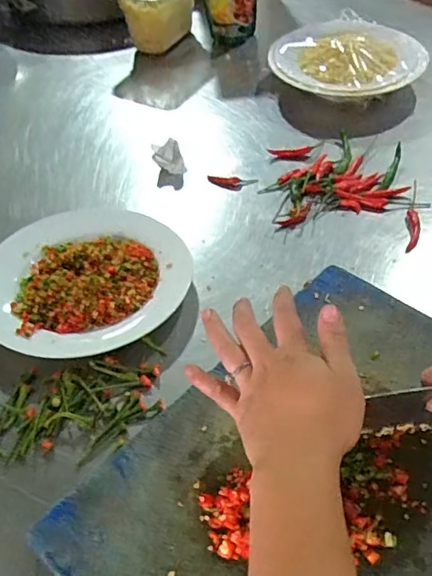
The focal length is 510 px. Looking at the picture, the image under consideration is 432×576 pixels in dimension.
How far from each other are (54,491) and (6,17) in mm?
918

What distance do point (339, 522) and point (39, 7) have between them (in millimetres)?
1036

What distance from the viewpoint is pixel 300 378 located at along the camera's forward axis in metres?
0.304

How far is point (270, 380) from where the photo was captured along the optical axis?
1.045ft

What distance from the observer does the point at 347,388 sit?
29.0 centimetres

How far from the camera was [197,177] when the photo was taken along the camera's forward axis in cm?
65.6

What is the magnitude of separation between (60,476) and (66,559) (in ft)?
0.249

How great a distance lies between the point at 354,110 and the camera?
739mm

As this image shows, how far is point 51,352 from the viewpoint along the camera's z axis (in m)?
0.443

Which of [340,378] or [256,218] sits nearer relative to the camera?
[340,378]

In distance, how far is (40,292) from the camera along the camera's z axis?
485 mm

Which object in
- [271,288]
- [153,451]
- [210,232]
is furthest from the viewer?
[210,232]

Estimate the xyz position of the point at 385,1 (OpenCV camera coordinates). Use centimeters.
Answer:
(34.7, -57.9, 107.1)

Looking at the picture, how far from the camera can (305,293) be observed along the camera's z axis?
1.558ft

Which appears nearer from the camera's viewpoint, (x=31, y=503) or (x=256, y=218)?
(x=31, y=503)

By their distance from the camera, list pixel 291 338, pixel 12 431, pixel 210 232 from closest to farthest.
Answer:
pixel 291 338, pixel 12 431, pixel 210 232

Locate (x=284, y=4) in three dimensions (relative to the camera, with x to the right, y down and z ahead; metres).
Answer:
(0.134, -0.540, 1.031)

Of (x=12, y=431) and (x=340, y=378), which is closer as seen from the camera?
(x=340, y=378)

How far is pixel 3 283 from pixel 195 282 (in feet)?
0.590

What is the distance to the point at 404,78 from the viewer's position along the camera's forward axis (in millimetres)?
719

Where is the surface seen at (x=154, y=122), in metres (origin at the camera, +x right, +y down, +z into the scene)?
(-0.086, -0.233, 0.765)

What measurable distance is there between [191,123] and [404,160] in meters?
0.300

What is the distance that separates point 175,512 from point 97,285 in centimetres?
22.7
